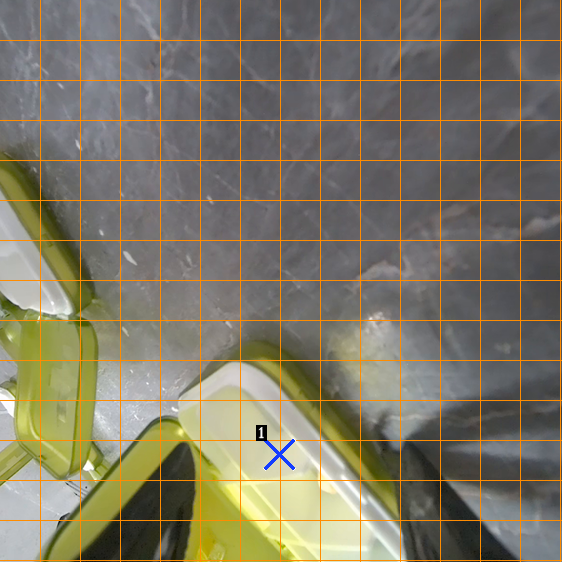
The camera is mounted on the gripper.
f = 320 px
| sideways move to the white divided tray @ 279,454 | 0.7 centimetres to the left |
